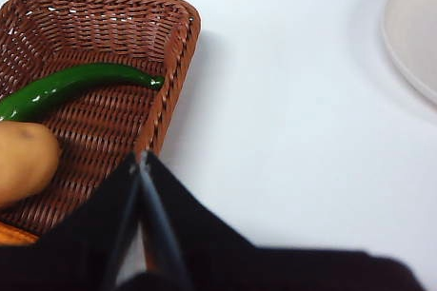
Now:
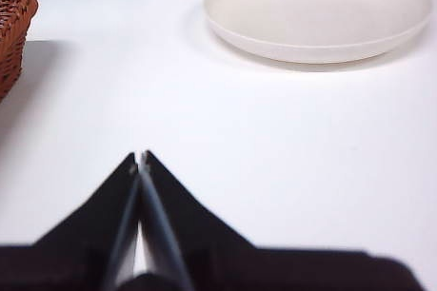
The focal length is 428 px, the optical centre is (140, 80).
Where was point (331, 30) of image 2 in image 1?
out of view
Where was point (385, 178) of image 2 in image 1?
out of view
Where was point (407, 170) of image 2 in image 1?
out of view
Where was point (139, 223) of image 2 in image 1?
on the gripper
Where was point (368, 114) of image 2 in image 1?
out of view
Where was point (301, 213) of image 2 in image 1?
out of view
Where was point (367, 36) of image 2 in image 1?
out of view
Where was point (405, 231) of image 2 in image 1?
out of view
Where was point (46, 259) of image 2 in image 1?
on the gripper
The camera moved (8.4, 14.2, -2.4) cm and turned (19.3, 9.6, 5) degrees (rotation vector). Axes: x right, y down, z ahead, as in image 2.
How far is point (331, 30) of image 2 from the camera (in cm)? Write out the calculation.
Match in image 1: out of view, so can't triangulate
Estimated depth ≈ 40.5 cm
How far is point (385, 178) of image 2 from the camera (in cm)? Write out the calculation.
Match in image 1: out of view, so can't triangulate
Estimated depth ≈ 25.7 cm
